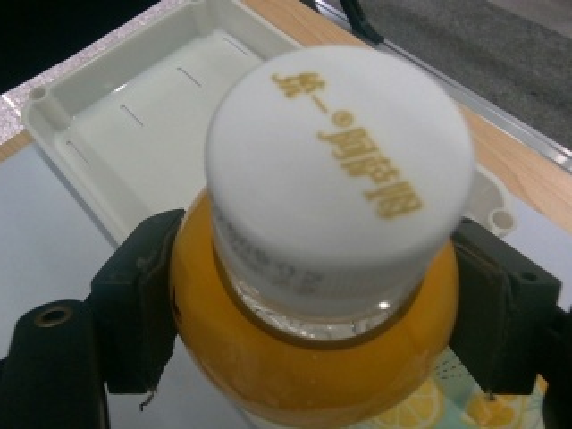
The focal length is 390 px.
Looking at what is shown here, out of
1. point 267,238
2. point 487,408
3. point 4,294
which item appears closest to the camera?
point 267,238

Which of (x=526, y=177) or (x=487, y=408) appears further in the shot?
(x=526, y=177)

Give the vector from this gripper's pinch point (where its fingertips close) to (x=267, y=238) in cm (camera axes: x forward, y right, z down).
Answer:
(-6.9, -0.7, -0.4)

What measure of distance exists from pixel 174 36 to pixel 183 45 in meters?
0.012

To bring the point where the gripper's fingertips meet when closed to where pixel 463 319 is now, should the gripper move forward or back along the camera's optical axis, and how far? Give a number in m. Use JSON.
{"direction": "back", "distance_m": 0.029}

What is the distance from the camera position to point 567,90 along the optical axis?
3.794 feet

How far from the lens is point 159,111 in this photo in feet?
1.096

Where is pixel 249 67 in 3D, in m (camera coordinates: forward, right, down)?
(0.355, -0.034, -0.136)

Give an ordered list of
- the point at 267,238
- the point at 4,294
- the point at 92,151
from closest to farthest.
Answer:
the point at 267,238 → the point at 4,294 → the point at 92,151

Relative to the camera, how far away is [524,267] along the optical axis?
0.074 m

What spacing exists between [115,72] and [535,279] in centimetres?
35.5

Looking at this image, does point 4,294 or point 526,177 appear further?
point 526,177

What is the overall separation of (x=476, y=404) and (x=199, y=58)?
0.339 metres

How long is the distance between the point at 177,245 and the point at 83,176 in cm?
26.9

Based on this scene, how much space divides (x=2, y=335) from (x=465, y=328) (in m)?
0.292

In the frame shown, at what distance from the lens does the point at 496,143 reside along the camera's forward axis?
335 millimetres

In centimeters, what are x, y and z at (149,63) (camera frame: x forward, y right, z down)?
(35.2, -12.6, -13.9)

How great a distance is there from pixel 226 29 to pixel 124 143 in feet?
0.498

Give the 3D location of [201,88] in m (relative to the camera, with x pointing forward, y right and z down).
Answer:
(0.345, -0.076, -0.113)

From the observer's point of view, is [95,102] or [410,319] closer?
[410,319]

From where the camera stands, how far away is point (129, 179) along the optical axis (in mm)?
305

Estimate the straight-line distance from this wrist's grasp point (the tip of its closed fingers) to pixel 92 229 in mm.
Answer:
230

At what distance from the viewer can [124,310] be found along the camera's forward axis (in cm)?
6.6

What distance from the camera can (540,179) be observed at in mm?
319

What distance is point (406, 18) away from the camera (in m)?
1.321

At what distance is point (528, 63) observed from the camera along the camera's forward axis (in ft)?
3.963

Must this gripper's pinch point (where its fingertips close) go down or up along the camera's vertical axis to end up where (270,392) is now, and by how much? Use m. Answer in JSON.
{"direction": "down", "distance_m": 0.025}
